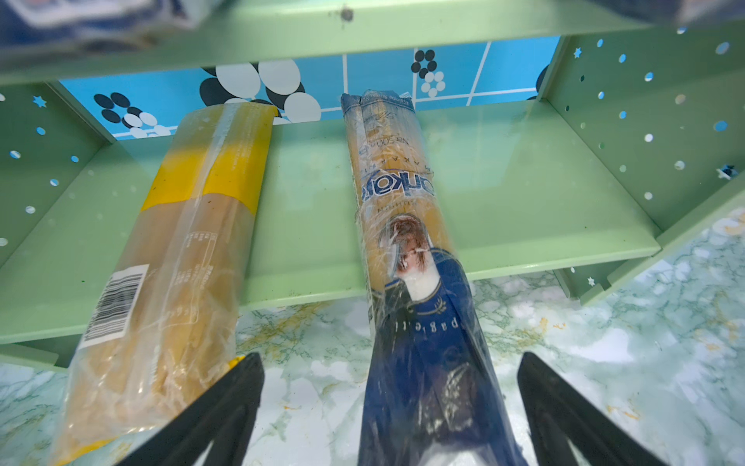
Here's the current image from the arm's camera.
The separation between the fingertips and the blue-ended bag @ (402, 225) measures 3.3 in.
